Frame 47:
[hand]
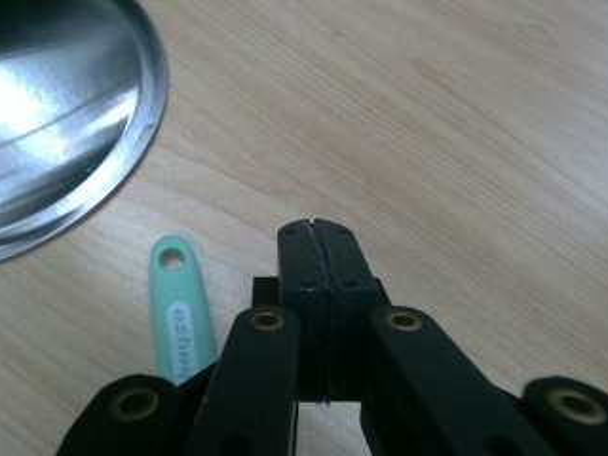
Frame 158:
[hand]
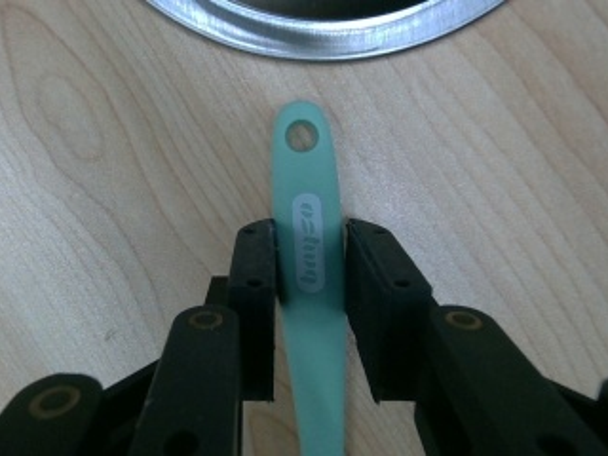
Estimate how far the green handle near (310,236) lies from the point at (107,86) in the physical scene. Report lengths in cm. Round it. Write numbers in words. Seven centimetres.
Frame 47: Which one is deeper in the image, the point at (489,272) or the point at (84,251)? The point at (489,272).
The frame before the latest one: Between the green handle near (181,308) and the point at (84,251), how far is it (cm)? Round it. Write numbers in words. Four centimetres.
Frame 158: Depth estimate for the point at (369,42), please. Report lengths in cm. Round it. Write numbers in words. Ten centimetres.
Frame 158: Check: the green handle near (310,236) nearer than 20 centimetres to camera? Yes.
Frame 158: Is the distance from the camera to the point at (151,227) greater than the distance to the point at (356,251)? Yes.
